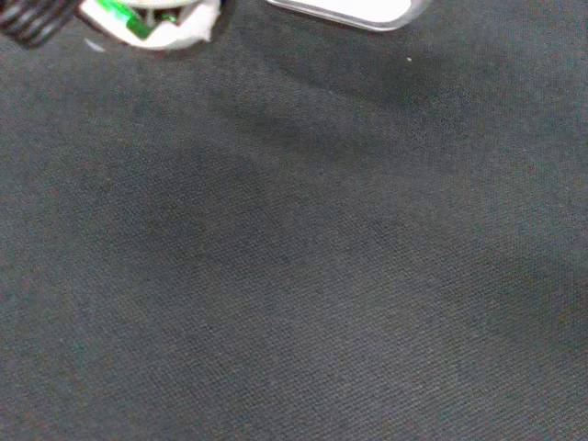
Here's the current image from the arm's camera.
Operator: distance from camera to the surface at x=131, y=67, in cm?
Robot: approximately 14.6 centimeters
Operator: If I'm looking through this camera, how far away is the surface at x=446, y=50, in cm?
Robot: approximately 16.6 centimeters
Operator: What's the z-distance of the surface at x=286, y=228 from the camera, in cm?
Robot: approximately 13.0 centimeters
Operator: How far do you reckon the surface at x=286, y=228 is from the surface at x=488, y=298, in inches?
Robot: approximately 1.9 inches
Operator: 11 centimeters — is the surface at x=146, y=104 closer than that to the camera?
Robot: no
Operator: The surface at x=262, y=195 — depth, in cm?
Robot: approximately 13.3 centimeters
